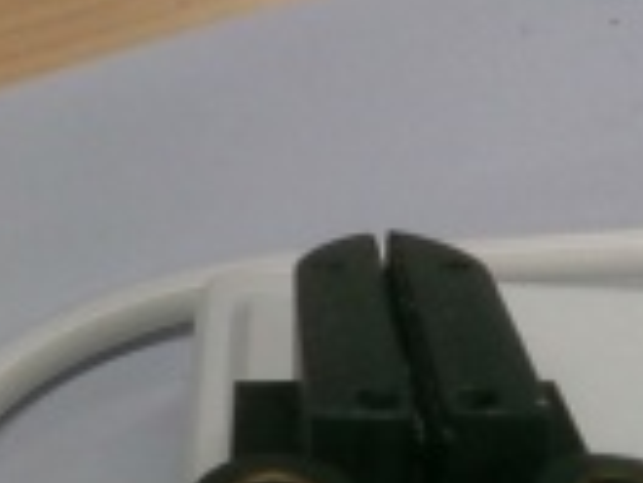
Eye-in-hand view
Q1. If you measured straight from pixel (275, 304) to pixel (216, 226) with a ruler, what would you get? (in cm) Just the number.
A1. 5.4

Q2. distance camera pixel (275, 304)
(in cm) Just the number.
A2. 11.3

Q3. What's the z-distance of pixel (289, 192) from the camera? (in cm) Just the number.
A3. 17.1

Q4. which is nearer, pixel (348, 441) or pixel (372, 51)
A4. pixel (348, 441)

Q5. does pixel (75, 334) exceed 6 cm in distance from the camera
A5. yep

Q6. How far away does pixel (41, 65) sit from the point where this was shot? (in cm) Just the number.
A6. 21.7

